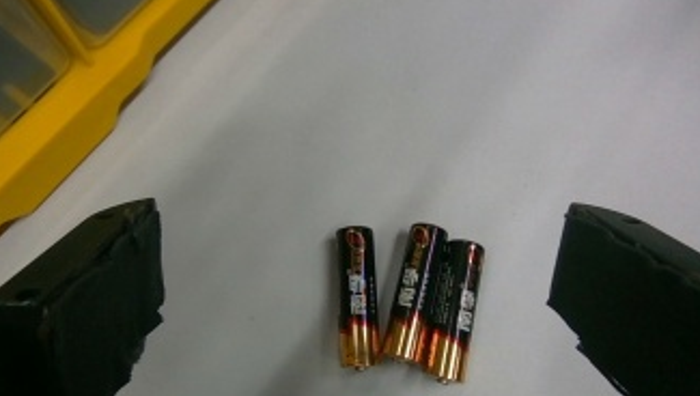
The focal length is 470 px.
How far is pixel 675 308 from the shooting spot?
0.071 m

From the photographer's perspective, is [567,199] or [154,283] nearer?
[154,283]

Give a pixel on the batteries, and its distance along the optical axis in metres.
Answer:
(410,300), 0.162 metres

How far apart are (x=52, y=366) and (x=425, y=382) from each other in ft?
0.438

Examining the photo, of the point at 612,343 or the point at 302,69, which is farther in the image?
the point at 302,69

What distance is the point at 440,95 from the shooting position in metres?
0.208

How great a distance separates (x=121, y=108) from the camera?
195 millimetres

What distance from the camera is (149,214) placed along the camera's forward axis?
8.6 centimetres

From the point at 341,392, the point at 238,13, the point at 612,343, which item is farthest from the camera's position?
the point at 238,13

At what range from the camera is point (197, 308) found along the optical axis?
0.169m

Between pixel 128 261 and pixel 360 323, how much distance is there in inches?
3.84

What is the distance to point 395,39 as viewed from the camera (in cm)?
21.7

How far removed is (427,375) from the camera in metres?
0.167

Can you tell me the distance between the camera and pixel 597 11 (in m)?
0.230

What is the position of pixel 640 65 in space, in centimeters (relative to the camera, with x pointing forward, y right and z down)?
(22.0, 13.0, -5.9)

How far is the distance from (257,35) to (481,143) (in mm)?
111

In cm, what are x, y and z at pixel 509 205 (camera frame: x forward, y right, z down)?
(19.2, 6.3, 0.3)

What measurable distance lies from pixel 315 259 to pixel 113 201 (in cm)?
8.5
